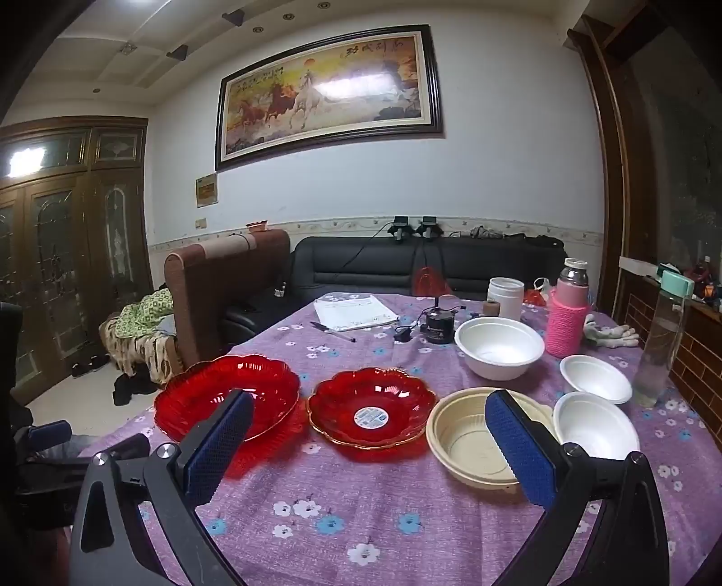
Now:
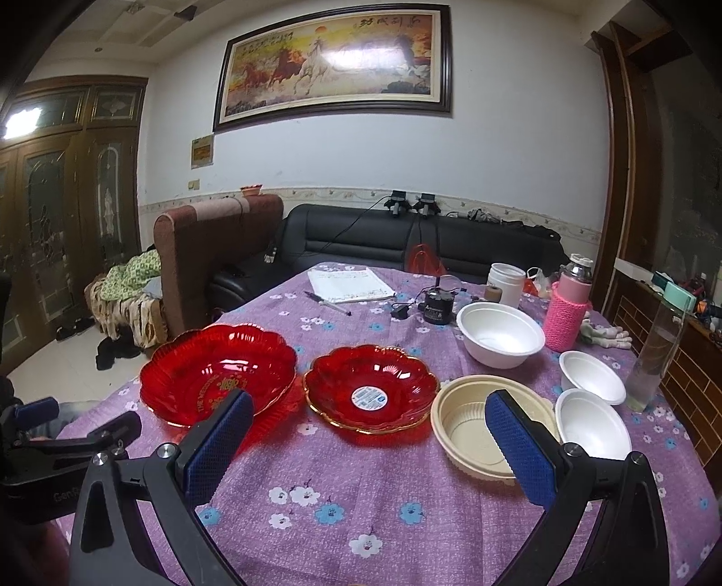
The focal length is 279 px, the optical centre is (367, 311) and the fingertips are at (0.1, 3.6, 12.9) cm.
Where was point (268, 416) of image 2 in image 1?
[273, 437]
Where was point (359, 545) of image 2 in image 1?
[357, 553]
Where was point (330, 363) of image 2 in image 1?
[333, 387]
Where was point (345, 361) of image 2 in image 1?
[347, 384]
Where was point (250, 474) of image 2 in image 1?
[255, 489]
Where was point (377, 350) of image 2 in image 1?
[378, 372]
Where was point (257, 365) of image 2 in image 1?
[264, 392]
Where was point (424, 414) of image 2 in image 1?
[422, 429]
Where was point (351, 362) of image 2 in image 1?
[353, 384]
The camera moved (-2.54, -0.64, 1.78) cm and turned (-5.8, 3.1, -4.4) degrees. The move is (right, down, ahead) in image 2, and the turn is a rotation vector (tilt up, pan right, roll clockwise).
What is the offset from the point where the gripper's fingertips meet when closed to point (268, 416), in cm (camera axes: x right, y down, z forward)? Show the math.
Match in image 1: (273, 437)
Lens distortion: too large to triangulate
Depth by eye ≈ 26.7 cm
Right of the camera ≈ -10.6 cm
Down from the camera ≈ 11.1 cm
From the fingertips = (right, down, depth) - fingertips = (-10.6, 11.1, 26.7) - (0.1, 3.6, 12.9) = (-10.7, 7.5, 13.8) cm
Is that point where the fingertips would close? no
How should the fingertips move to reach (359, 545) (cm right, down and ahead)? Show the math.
Match in image 1: (357, 553)
Lens distortion: too large to triangulate
Depth by eye ≈ 16.0 cm
Right of the camera ≈ -0.6 cm
Down from the camera ≈ 18.3 cm
From the fingertips = (right, down, depth) - fingertips = (-0.6, 18.3, 16.0) - (0.1, 3.6, 12.9) = (-0.7, 14.7, 3.1) cm
Is that point where the fingertips would close? no
